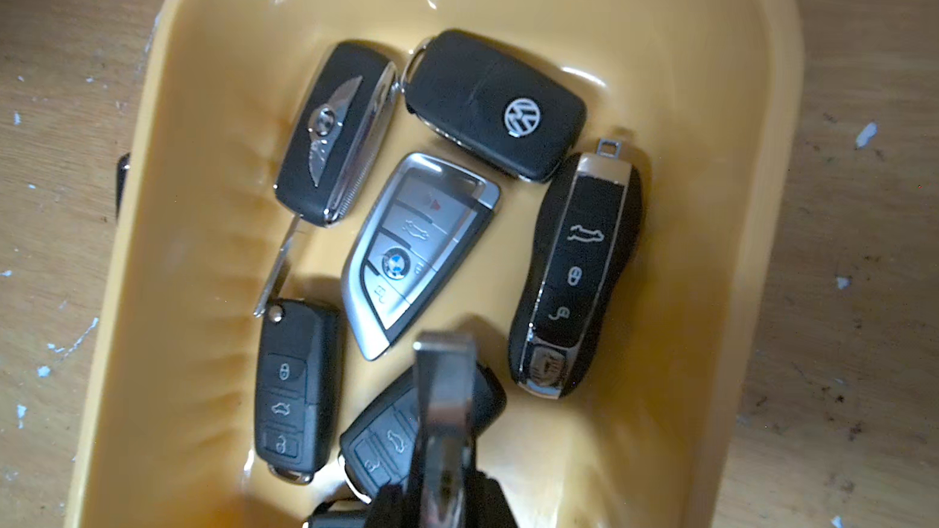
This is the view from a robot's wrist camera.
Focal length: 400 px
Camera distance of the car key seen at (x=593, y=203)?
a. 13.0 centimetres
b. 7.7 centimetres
a
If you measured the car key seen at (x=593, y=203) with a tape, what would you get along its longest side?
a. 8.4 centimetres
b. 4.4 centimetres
a
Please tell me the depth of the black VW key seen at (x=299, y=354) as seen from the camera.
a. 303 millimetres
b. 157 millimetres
b
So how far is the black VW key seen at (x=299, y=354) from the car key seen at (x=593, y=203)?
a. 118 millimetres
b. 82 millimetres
a
